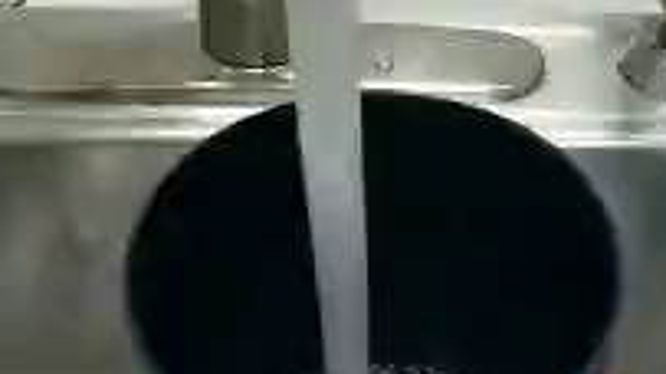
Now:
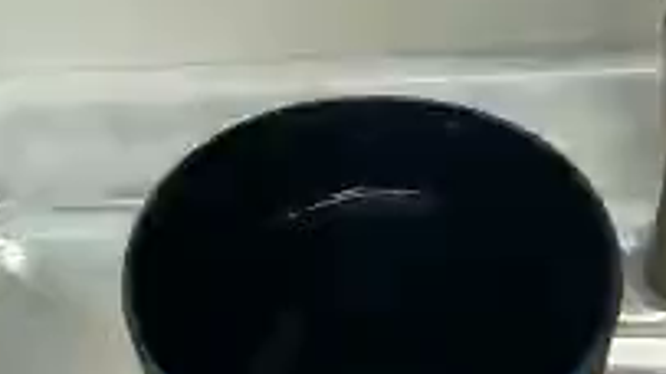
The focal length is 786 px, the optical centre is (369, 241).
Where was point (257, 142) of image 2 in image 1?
moved
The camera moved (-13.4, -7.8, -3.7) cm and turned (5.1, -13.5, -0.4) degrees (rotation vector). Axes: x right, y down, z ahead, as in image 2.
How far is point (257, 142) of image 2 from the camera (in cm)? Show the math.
Same point in image 1: it moved, so can't triangulate
Depth ≈ 13.4 cm
